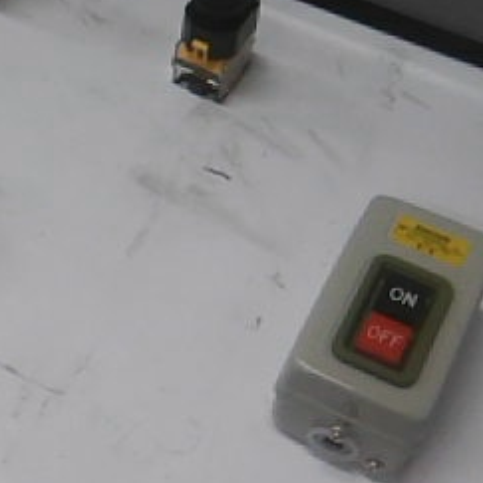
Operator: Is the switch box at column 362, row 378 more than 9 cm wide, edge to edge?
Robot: no
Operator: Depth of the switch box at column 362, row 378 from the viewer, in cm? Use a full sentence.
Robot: The switch box at column 362, row 378 is at a depth of 35.4 cm.
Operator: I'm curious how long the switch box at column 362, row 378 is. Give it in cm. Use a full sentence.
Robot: The real-world length of the switch box at column 362, row 378 comes to approximately 10.7 cm.
